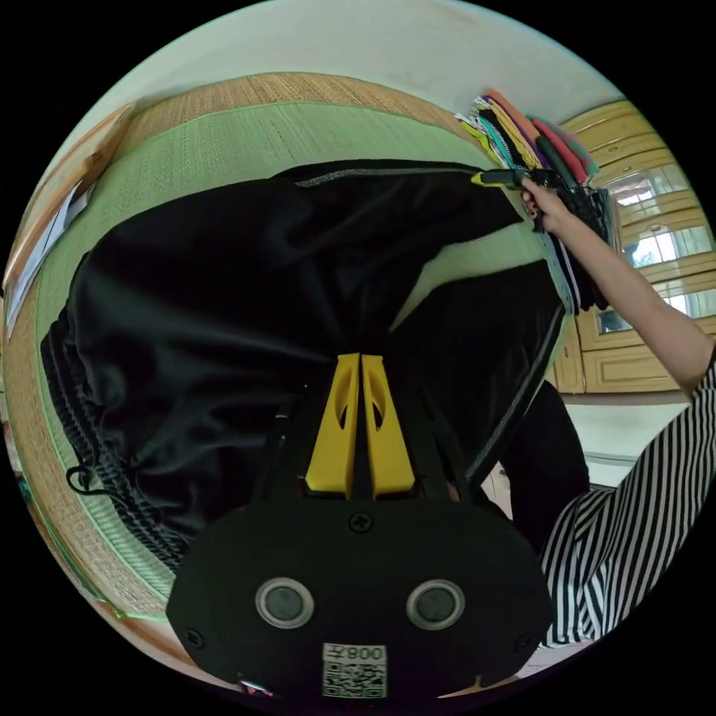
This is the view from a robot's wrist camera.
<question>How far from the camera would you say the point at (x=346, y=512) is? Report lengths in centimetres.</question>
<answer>approximately 4.9 cm</answer>
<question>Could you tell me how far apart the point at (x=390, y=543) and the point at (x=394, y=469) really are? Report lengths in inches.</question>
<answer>approximately 1.0 in</answer>
